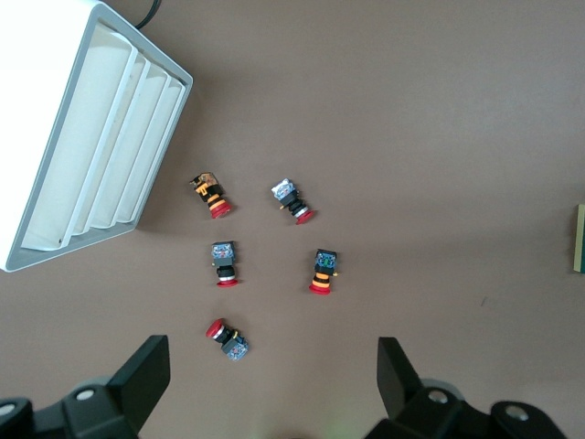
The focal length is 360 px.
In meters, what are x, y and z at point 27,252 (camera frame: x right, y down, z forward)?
(-0.290, 0.032, 0.381)

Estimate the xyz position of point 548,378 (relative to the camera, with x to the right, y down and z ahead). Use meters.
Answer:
(0.483, 0.295, 0.669)

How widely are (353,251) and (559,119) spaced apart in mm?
418

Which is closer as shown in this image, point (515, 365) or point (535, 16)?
point (535, 16)

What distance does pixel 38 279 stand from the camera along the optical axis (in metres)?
0.662

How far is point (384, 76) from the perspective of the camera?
0.596m

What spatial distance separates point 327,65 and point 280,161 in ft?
0.589

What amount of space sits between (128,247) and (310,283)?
0.341 m

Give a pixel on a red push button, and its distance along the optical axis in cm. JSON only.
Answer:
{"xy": [227, 339], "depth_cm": 65.3}

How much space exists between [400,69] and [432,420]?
606 mm

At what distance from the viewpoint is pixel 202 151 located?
24.46 inches

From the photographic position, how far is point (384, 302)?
65.4 cm

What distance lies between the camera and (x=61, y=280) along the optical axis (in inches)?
26.03

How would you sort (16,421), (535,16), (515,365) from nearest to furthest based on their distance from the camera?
(16,421), (535,16), (515,365)

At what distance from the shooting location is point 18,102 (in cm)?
33.1

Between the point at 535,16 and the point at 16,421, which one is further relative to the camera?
the point at 535,16

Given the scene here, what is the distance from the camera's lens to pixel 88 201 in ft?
1.525

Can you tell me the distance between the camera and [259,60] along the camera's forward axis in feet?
1.959
